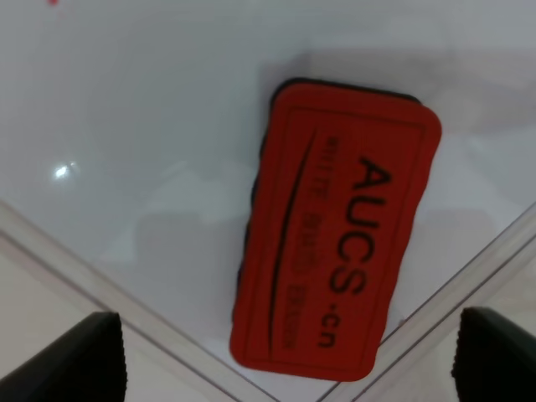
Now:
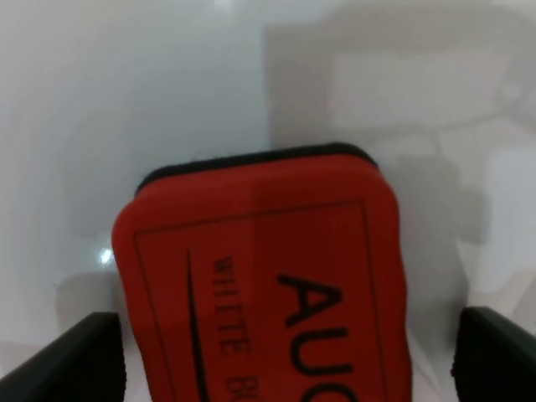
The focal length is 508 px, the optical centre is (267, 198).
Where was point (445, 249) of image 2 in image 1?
[455, 187]
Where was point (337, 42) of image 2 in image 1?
[441, 42]
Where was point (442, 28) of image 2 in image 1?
[500, 54]
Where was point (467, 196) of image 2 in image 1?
[480, 158]
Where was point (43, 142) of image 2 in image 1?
[240, 46]
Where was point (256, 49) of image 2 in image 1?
[393, 31]
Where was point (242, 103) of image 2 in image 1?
[372, 61]
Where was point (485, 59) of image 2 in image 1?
[517, 79]
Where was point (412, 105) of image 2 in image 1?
[469, 93]
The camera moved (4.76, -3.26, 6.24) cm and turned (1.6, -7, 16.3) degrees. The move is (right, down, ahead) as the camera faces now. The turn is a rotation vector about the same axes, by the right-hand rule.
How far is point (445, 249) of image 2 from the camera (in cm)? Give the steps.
In image 1: (455, 187)
Lens distortion: small
Without the rotation = (455, 187) rotated by (-1.6, 7, -16.3) degrees = (519, 137)
Shift in y = 137 - 249 = -112 px
Pixels from centre = 137 - 198 = -61 px
Depth = (focal length × move down - pixels from centre × move ahead) / shift = (508 × (-3.26) - (-61) × 6.24) / (-112) = (-1656.08 - (-380.64)) / (-112) = -1275.44 / (-112) = 11.4 cm
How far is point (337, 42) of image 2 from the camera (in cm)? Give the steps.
In image 1: (441, 42)
Lens distortion: small
Without the rotation = (441, 42) rotated by (-1.6, 7, -16.3) degrees = (459, -2)
Shift in x = 459 - 337 = 122 px
Pixels from centre = 459 - 267 = 192 px
Depth = (focal length × move right - pixels from centre × move ahead) / shift = (508 × 4.76 - 192 × 6.24) / 122 = (2418.08 - 1198.08) / 122 = 1220 / 122 = 10.0 cm
